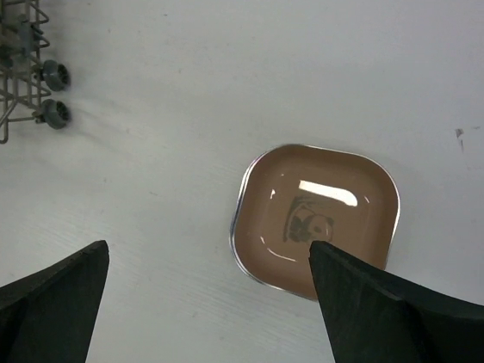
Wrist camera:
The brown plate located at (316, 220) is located 23 cm from the end effector's fingertips.
